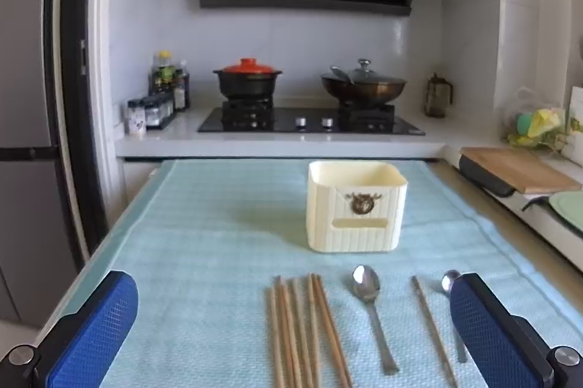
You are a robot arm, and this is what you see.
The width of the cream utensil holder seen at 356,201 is 16 cm.
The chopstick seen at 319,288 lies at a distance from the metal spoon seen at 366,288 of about 7 cm.
